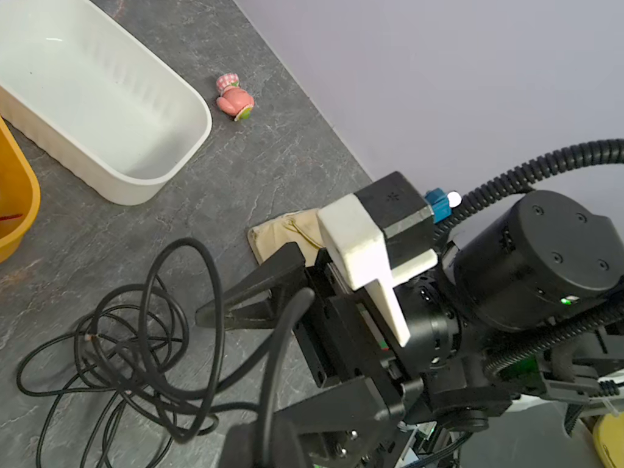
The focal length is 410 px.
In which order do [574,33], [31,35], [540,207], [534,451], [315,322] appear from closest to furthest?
[540,207]
[315,322]
[31,35]
[574,33]
[534,451]

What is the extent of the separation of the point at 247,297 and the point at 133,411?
0.187m

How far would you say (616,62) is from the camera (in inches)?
21.78

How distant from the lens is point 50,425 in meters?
0.312

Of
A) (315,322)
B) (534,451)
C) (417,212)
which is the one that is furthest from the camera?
(534,451)

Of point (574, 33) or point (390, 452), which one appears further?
point (574, 33)

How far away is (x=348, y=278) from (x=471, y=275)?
0.331 ft

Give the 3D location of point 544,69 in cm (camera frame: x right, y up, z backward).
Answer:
(30.1, 20.5, -58.9)

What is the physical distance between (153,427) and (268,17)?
0.666 m

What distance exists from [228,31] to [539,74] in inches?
18.22

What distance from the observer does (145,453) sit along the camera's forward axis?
346 mm

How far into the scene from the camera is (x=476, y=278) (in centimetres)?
25.6

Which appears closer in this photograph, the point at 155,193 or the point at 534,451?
the point at 155,193

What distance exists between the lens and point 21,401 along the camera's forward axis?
0.305 meters

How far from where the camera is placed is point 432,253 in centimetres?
20.5

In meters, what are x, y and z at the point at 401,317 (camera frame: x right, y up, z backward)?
(0.044, -0.040, -0.227)

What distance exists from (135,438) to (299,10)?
2.169 ft

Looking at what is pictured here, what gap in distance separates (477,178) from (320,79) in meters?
0.306

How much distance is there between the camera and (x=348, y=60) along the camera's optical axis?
27.85 inches

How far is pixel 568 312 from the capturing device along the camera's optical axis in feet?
0.783

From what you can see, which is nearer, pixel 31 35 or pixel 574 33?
pixel 31 35

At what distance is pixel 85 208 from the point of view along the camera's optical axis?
40.0cm

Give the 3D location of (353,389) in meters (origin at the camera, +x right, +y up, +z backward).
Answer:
(0.019, -0.073, -0.216)
